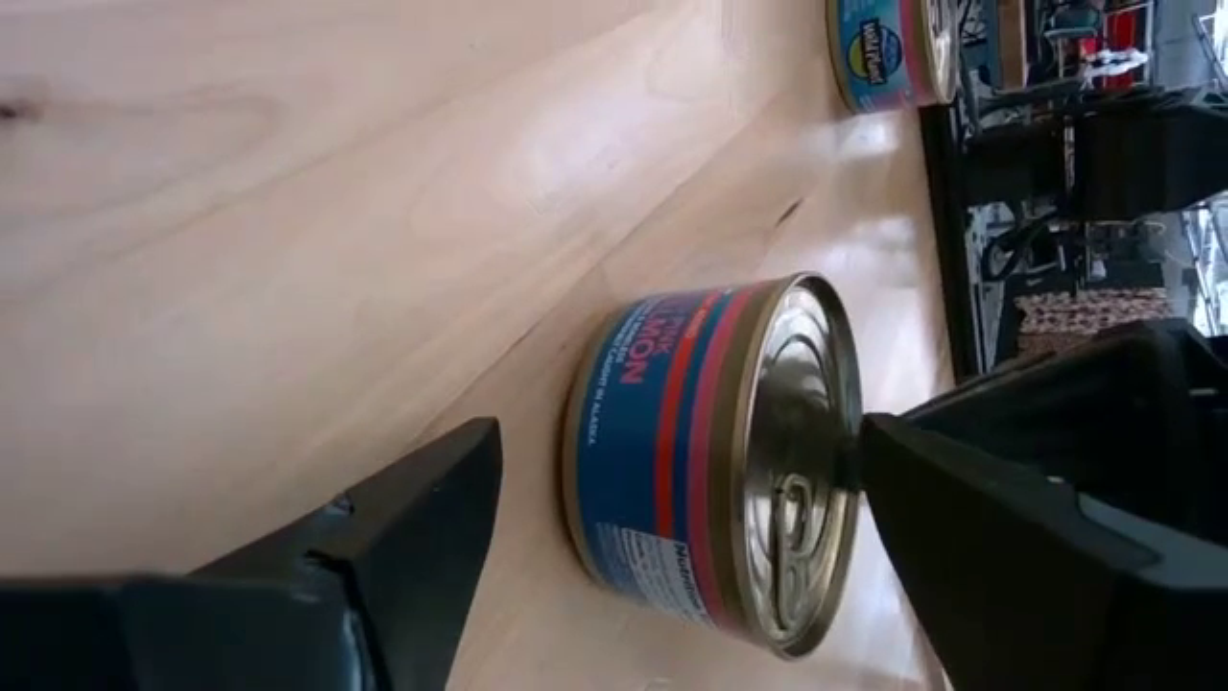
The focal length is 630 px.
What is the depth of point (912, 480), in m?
0.088
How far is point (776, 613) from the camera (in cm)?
12.9
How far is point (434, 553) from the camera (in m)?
0.080
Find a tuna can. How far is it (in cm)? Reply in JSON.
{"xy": [714, 405], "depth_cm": 12.0}
